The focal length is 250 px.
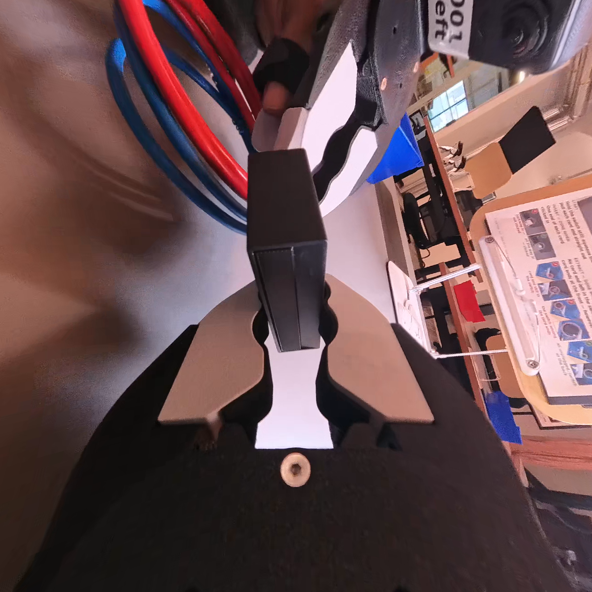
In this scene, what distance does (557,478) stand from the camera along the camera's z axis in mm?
1880

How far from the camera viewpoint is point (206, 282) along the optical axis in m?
0.161

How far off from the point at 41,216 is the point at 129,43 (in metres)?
0.078

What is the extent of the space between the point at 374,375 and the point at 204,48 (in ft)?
0.649

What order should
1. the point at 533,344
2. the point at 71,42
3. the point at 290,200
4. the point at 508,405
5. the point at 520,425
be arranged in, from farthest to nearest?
the point at 520,425 > the point at 508,405 > the point at 533,344 > the point at 71,42 > the point at 290,200

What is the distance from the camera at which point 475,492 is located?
5.0 centimetres

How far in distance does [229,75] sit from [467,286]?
1.842 metres

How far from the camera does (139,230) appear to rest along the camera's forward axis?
0.137 meters

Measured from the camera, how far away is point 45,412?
9.3 centimetres

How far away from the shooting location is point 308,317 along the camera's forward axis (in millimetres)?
102

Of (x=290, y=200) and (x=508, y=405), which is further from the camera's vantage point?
(x=508, y=405)

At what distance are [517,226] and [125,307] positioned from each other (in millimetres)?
521

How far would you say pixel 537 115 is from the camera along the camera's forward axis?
1.481 meters

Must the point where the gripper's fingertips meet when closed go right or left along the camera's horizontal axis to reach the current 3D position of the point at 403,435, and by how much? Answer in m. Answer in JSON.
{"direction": "right", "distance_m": 0.026}

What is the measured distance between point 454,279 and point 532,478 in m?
1.482

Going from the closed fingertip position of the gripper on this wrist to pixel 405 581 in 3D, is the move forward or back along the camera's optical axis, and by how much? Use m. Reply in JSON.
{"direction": "back", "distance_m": 0.107}

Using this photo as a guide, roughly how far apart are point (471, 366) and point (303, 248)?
5.483 feet

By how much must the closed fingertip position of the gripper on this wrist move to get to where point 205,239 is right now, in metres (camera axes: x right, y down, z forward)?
(-0.061, -0.030, 0.025)

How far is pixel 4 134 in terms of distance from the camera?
104 mm

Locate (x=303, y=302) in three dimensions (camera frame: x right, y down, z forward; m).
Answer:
(0.003, 0.003, 0.094)

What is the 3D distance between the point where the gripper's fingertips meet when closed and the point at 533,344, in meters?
0.396

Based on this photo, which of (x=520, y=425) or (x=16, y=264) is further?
(x=520, y=425)

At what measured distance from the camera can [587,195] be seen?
0.366 meters

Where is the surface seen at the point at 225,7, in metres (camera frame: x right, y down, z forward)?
(-0.051, -0.208, 0.179)

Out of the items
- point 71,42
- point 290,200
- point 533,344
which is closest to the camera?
point 290,200

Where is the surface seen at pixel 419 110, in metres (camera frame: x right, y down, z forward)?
(2.479, -3.739, 4.999)

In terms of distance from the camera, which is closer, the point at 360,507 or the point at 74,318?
the point at 360,507
